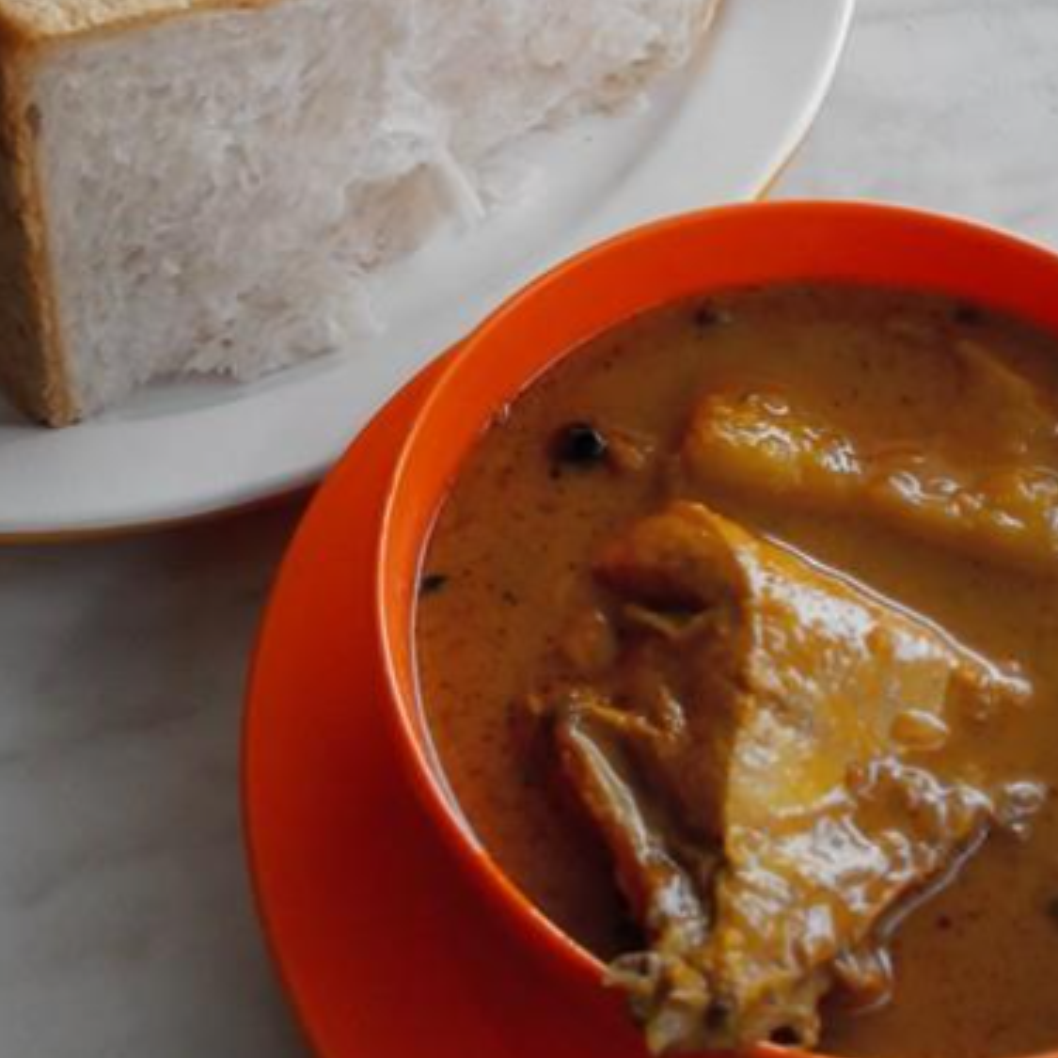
The real-world distance between the curry at (x=847, y=675) and the piece of bone in curry at (x=771, y=774) is approximately 0.020 metres.
Of the curry at (x=847, y=675) and pixel (x=119, y=486), the lower depth value goes to the curry at (x=847, y=675).
Comparing pixel (x=176, y=949) with the piece of bone in curry at (x=771, y=774), the nearer to the camera is the piece of bone in curry at (x=771, y=774).
Out of pixel (x=509, y=653) and pixel (x=38, y=424), closest to the camera is pixel (x=509, y=653).
Between pixel (x=119, y=486) and pixel (x=509, y=653), the distance is 0.104 metres.
